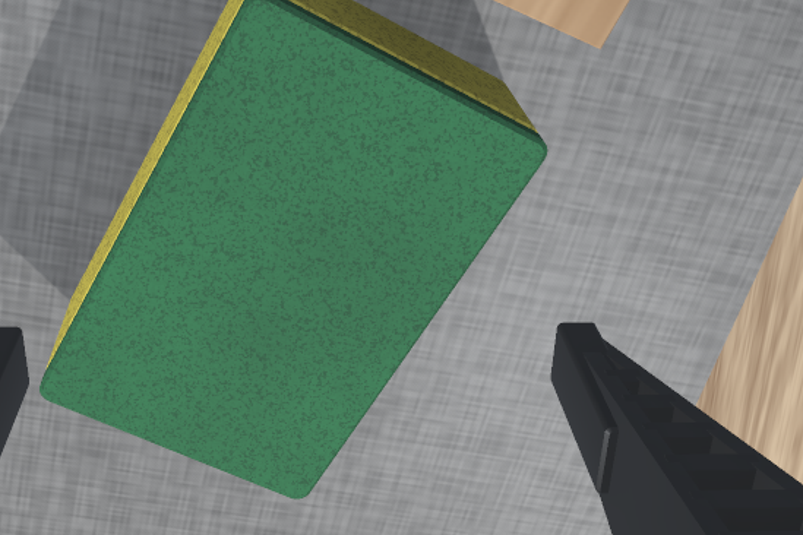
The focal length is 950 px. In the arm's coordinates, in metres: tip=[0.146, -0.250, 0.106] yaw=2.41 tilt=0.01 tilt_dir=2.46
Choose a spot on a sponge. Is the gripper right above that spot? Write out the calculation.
Sponge: pixel (288, 233)
Spot straight below the gripper: (286, 216)
Gap right in the picture ≈ 0.001 m
Gap up in the picture ≈ -0.004 m
Picture right, in the arm's axes = (cos(yaw), sin(yaw)) = (cos(2.41), sin(2.41)) = (-0.744, 0.668)
Picture up, in the arm's axes = (-sin(yaw), cos(yaw)) = (-0.668, -0.744)
Move = gap right × picture right + gap up × picture up = 0.001 × (-0.744, 0.668) + (-0.004) × (-0.668, -0.744) = (0.002, 0.004) m
Target = tip + move = (0.146, -0.250) + (0.002, 0.004) = (0.148, -0.246) m
Length of the move = √(0.002² + 0.004²) = 0.004 m
Lined up (within 0.02 m)? 0.004 < 0.02, so yes
